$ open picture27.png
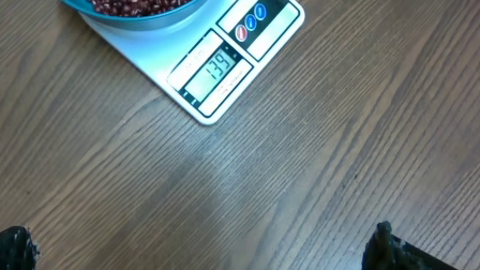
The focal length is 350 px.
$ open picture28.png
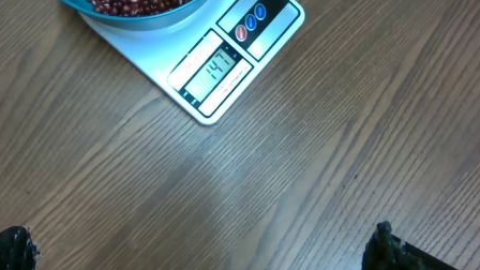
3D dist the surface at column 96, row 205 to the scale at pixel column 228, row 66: 181 mm
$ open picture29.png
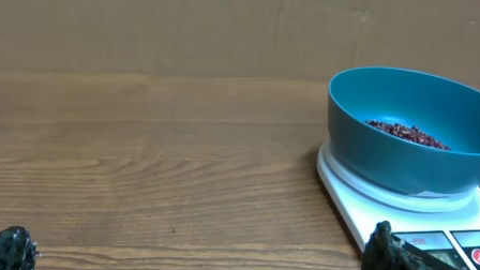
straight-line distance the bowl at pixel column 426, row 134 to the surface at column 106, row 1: 482 mm
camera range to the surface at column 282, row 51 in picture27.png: 356 mm
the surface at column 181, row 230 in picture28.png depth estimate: 326 mm
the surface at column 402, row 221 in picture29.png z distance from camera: 320 mm
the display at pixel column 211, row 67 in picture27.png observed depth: 326 mm
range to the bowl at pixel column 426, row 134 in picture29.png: 410 mm
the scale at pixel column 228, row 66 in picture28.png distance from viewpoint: 329 mm
